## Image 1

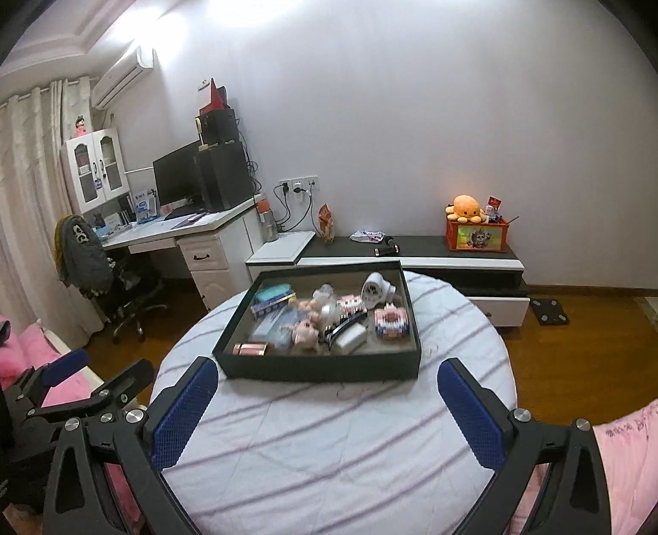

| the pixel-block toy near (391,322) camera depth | 15.3 in. |
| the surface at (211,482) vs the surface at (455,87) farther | The surface at (455,87). |
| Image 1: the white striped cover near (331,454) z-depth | 9.2 in. |
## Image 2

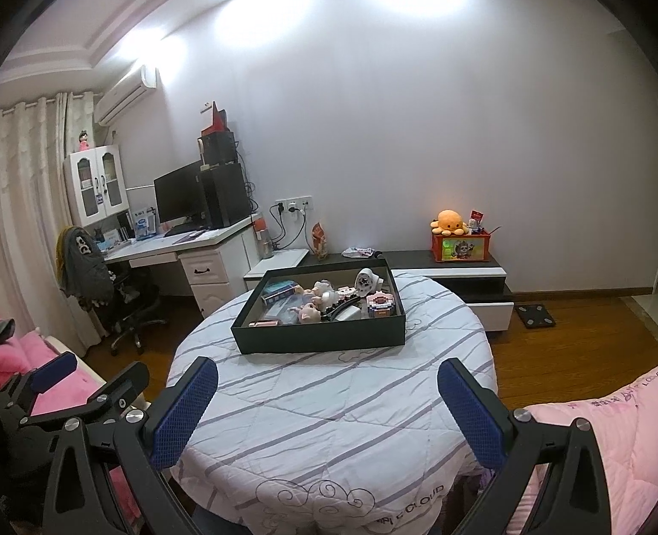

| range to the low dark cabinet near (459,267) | 51.6 in. |
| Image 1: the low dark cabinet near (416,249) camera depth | 53.1 in. |
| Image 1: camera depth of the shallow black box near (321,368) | 12.4 in. |
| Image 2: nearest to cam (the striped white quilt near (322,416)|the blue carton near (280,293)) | The striped white quilt. |
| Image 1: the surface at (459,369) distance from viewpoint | 3.5 in. |
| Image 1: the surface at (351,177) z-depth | 57.5 in. |
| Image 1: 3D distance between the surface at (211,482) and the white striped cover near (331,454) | 5.7 in. |
